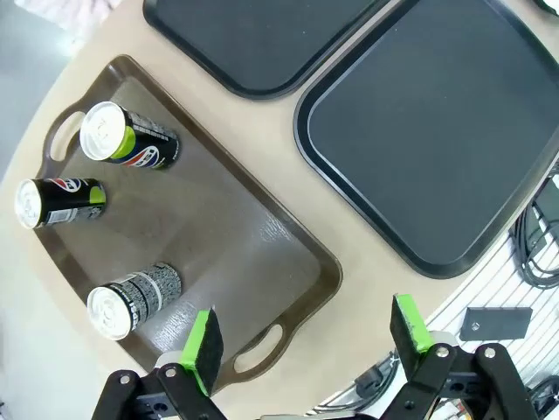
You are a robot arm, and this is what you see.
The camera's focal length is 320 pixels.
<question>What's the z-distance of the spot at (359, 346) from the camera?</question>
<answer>34.7 cm</answer>
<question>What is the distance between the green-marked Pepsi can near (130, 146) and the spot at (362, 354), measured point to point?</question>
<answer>33.7 cm</answer>
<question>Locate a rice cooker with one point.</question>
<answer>There isn't a rice cooker in this view.</answer>
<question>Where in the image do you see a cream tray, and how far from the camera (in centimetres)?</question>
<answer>The camera can't see the cream tray from here.</answer>
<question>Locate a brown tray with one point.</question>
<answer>(228, 255)</answer>
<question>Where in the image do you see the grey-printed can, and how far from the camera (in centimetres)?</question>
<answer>(134, 297), 25.9 cm</answer>
